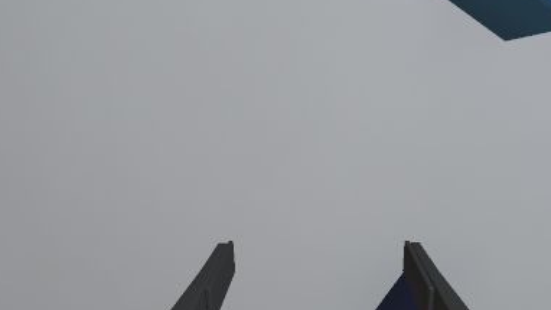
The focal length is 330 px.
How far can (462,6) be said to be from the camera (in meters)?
0.131

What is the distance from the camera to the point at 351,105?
153 mm

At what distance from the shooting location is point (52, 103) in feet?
0.579

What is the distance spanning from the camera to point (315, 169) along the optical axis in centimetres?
16.3

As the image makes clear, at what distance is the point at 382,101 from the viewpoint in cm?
15.0

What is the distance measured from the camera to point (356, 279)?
17.2 cm

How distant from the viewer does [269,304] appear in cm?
18.4
